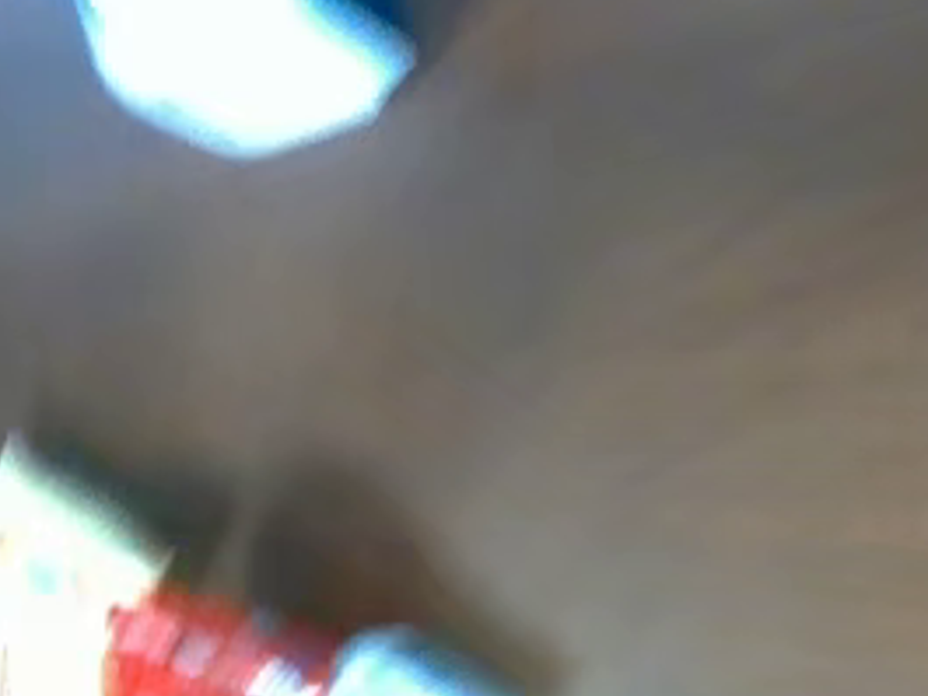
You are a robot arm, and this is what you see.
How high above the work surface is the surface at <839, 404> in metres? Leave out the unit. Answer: 0.000
